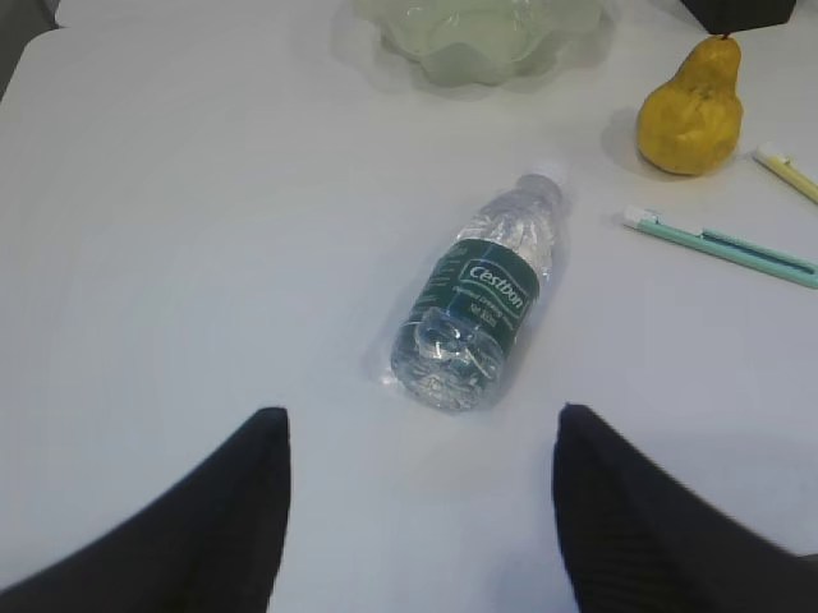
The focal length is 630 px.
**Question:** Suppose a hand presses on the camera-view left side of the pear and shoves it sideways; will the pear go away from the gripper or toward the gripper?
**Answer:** away from the gripper

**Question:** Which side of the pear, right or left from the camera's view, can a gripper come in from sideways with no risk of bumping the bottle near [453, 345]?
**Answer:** right

